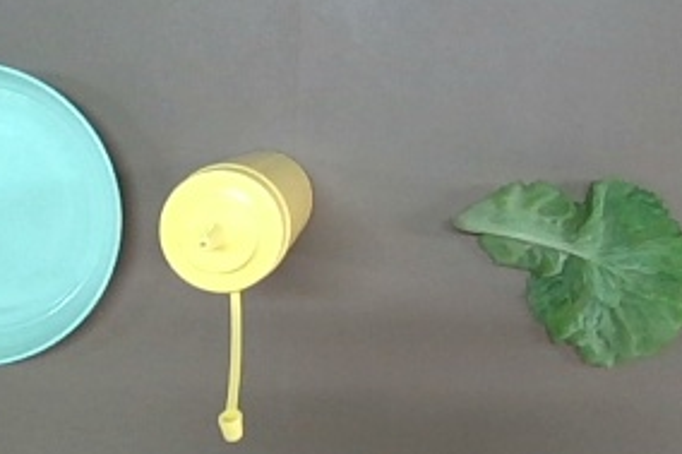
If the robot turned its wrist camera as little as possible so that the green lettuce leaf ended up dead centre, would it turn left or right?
Right
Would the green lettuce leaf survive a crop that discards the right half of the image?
No
